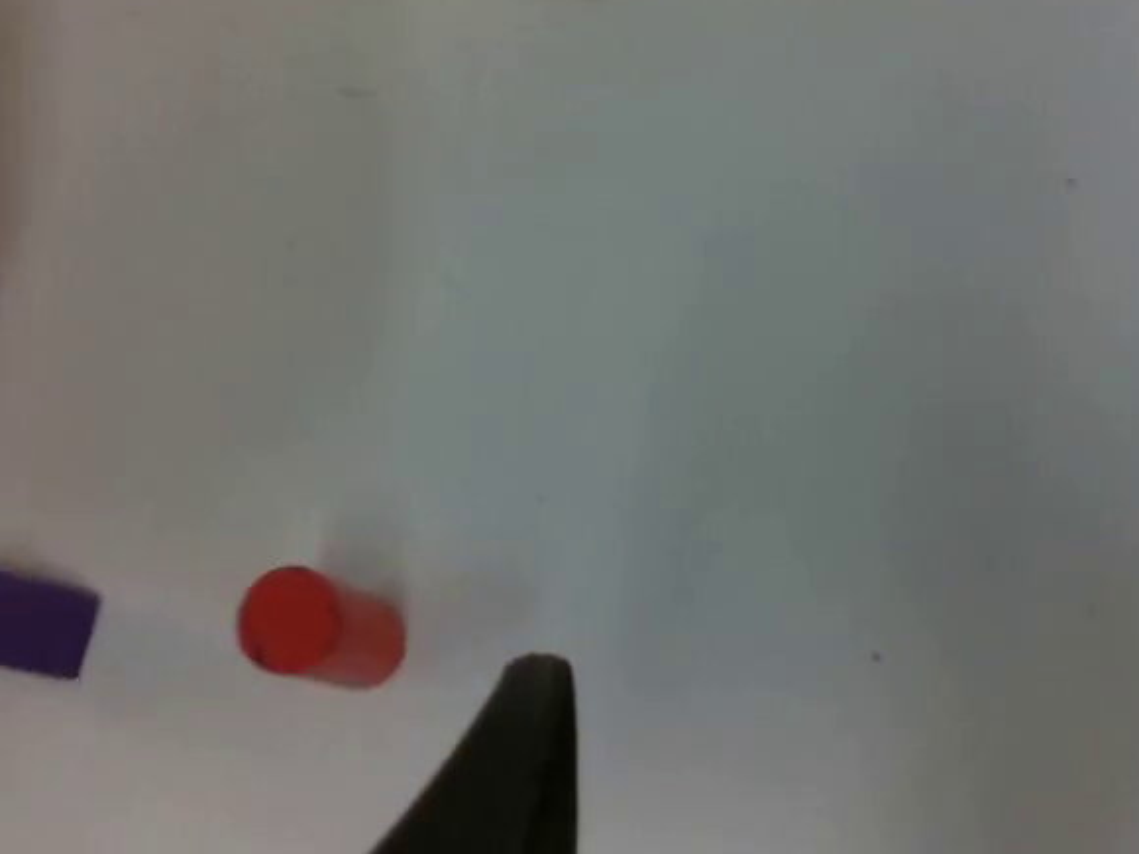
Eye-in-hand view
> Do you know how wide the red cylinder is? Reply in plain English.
Side to side, the width of the red cylinder is about 3 centimetres.
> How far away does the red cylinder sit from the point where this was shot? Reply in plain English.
Measured from the camera, the red cylinder is 32 centimetres away.
